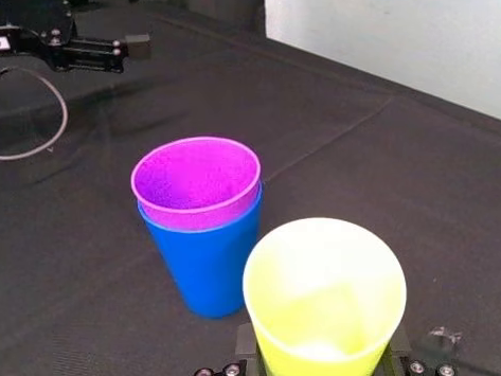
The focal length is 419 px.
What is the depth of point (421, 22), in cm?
73.3
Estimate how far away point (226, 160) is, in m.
0.236
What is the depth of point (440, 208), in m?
0.334
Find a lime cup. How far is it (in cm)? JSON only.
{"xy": [322, 309], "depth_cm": 18.6}
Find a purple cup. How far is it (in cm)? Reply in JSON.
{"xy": [197, 177], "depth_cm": 24.1}
